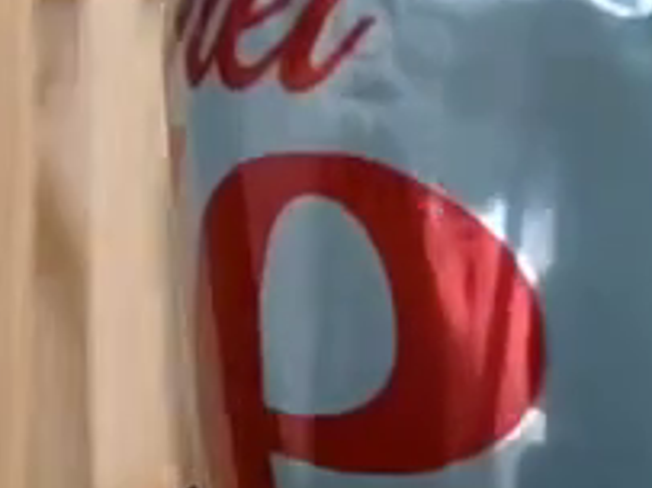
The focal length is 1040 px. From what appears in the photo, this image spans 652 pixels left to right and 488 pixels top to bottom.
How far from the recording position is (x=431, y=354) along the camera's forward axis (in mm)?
62

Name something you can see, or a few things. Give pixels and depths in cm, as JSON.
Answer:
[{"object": "silver diet cola can", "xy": [624, 293], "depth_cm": 5.9}]

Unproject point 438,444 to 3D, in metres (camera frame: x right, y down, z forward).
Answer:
(0.007, 0.012, 0.063)

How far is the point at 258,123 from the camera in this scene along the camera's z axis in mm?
65

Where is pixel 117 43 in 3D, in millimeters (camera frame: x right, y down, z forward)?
(-49, -49, 271)

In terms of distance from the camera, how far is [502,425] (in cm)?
6.1

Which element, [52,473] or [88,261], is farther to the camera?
[88,261]

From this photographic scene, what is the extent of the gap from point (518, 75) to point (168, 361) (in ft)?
0.55

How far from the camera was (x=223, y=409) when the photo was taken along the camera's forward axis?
0.07 meters

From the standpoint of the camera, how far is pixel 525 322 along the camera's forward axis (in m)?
0.06

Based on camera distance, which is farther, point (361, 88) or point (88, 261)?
point (88, 261)

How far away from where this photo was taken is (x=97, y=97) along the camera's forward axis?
10.26 inches

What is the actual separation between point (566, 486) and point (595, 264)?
0.045 ft

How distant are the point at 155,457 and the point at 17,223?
0.216 feet

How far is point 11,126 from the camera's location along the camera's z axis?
0.26 m

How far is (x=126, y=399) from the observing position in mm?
213

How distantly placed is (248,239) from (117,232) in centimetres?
17.5

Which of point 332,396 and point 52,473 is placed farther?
point 52,473
